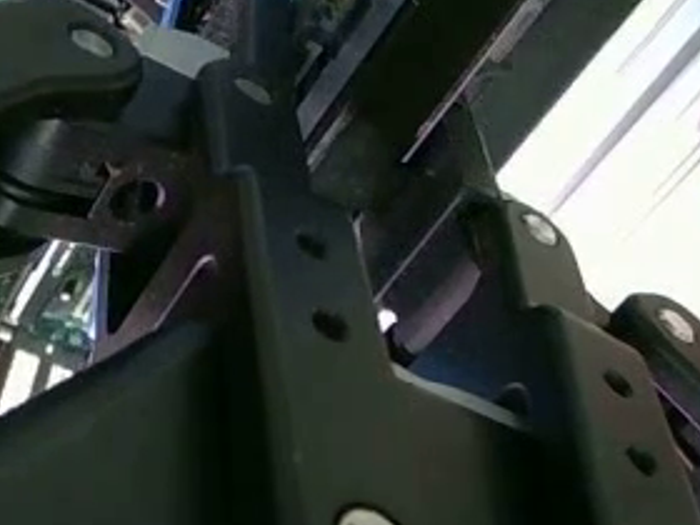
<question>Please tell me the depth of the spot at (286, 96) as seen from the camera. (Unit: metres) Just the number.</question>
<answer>0.117</answer>
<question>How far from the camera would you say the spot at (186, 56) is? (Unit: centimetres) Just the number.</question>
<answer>12.4</answer>
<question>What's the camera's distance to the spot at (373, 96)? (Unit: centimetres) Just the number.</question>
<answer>13.4</answer>
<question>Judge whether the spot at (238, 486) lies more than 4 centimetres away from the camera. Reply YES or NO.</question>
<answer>YES</answer>
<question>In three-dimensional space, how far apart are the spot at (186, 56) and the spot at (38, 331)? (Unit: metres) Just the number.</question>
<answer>0.416</answer>
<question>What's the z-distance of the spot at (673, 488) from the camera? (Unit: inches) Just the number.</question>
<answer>3.5</answer>
